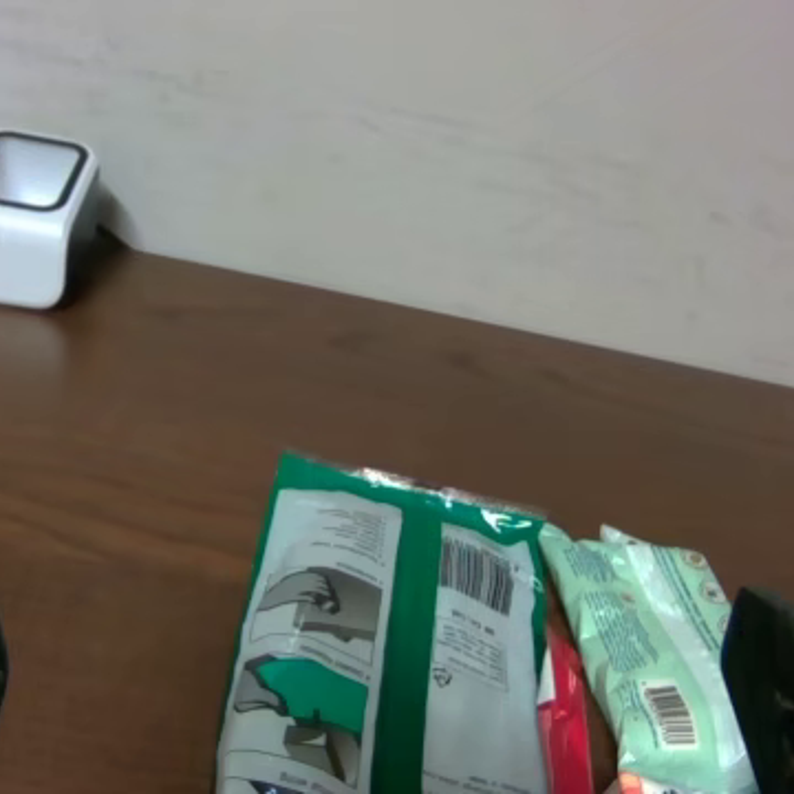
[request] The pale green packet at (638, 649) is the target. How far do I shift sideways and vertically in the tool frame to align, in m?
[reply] 0.122 m right and 0.155 m down
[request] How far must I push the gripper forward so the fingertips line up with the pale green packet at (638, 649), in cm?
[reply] Roughly 16.1 cm
